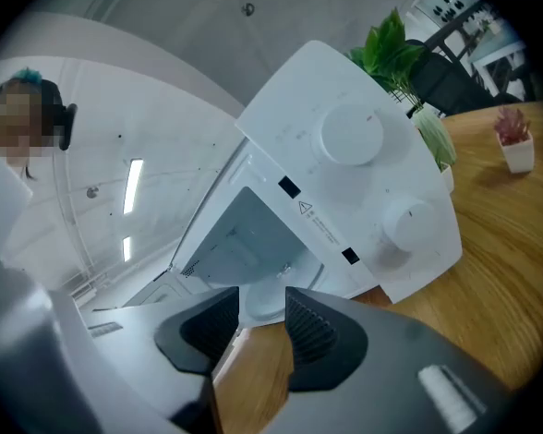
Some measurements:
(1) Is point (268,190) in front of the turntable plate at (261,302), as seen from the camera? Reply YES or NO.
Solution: YES
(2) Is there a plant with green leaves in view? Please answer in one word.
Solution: Yes
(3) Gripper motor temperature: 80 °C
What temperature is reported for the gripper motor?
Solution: The reported gripper motor temperature is 80 °C.
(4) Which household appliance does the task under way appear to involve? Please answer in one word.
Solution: Microwave
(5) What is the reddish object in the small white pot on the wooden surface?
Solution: It is a small potted plant.
